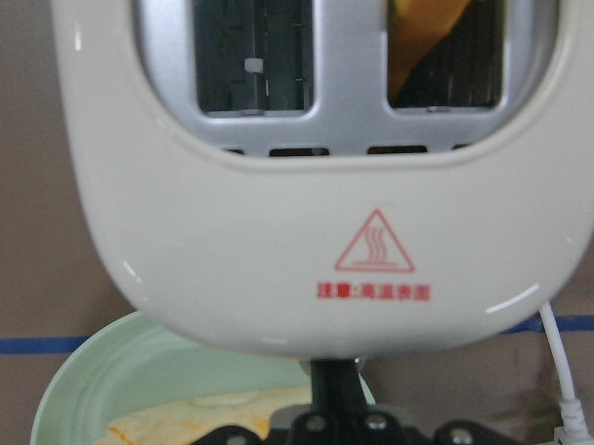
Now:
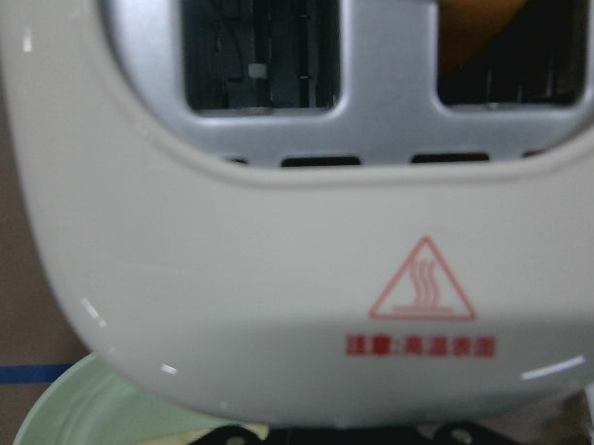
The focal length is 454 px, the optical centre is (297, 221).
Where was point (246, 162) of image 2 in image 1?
[242, 152]
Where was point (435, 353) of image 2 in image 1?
[384, 297]
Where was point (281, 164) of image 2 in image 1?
[269, 154]
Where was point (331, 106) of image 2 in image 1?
[307, 109]
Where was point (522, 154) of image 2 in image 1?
[452, 147]
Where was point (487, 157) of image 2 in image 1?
[426, 149]
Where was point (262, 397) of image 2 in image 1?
[254, 331]
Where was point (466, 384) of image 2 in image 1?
[409, 322]
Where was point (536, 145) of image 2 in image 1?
[464, 140]
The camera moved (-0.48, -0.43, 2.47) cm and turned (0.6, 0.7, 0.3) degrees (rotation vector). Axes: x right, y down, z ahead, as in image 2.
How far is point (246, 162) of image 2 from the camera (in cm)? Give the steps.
In image 1: (242, 152)
Lens distortion: small
With the camera's turn undone = (242, 152) rotated by (-0.6, -0.7, -0.3) degrees = (236, 157)
Shift in x = 236 - 246 = -10 px
Pixels from centre = 236 - 297 = -61 px
Depth = (focal length × move right - pixels from centre × move ahead) / shift = (454 × (-0.48) - (-61) × 2.47) / (-10) = (-217.92 - (-150.67)) / (-10) = -67.25 / (-10) = 6.7 cm
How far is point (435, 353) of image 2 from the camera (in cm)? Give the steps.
In image 1: (384, 297)
Lens distortion: small
With the camera's turn undone = (384, 297) rotated by (-0.6, -0.7, -0.3) degrees = (379, 301)
Shift in x = 379 - 435 = -56 px
Pixels from centre = 379 - 297 = 82 px
Depth = (focal length × move right - pixels from centre × move ahead) / shift = (454 × (-0.48) - 82 × 2.47) / (-56) = (-217.92 - 202.54) / (-56) = -420.46 / (-56) = 7.5 cm
